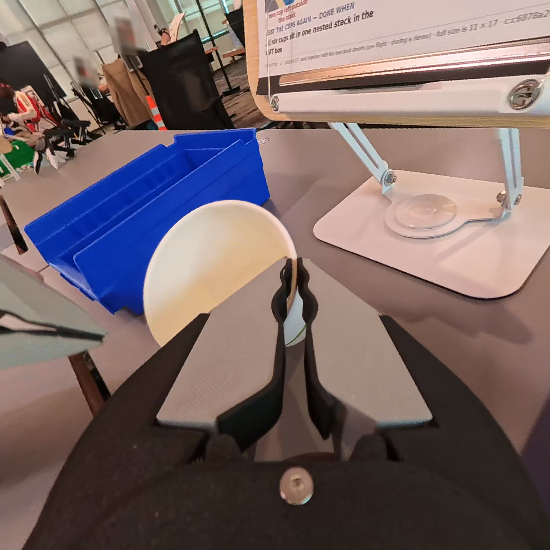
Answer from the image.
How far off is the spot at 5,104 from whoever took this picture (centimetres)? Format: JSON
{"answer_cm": 390.9}
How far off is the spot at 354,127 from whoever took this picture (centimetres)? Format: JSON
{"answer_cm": 29.8}
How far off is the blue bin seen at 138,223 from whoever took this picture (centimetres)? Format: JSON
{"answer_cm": 32.6}
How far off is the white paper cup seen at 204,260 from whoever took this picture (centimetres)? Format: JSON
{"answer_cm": 18.0}
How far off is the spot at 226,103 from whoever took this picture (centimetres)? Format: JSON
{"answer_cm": 520.8}
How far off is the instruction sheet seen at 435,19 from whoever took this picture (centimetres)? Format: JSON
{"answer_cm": 16.1}
